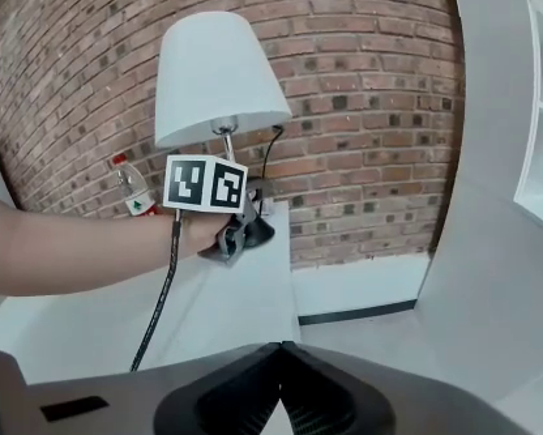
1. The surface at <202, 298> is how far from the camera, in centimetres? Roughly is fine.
28 cm
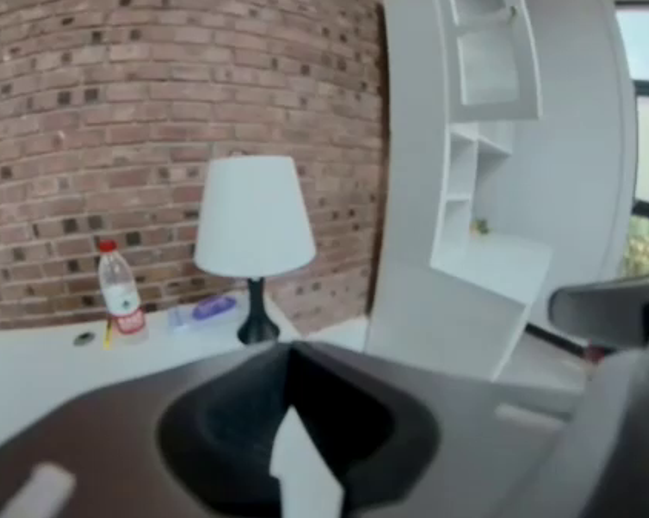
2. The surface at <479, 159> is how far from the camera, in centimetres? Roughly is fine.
141 cm
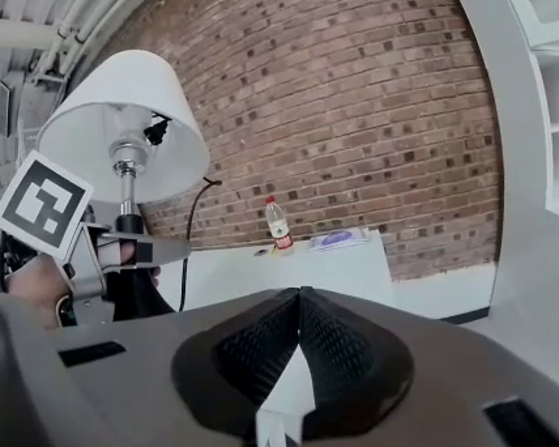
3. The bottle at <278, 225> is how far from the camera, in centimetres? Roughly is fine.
68 cm
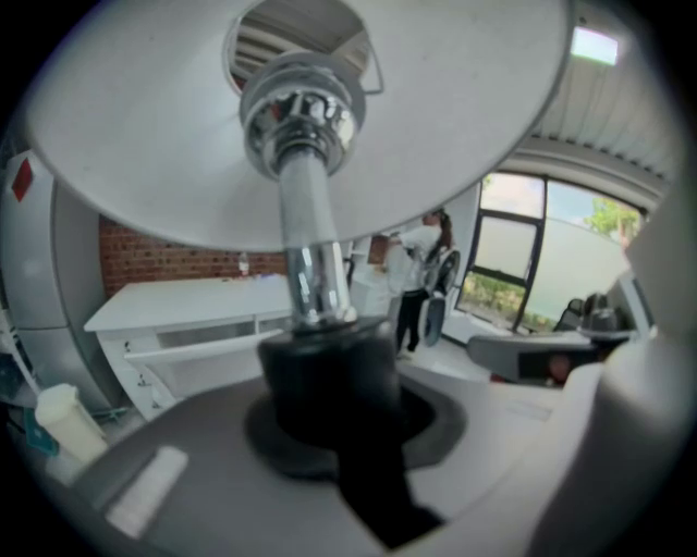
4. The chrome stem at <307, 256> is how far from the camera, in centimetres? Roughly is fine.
5 cm
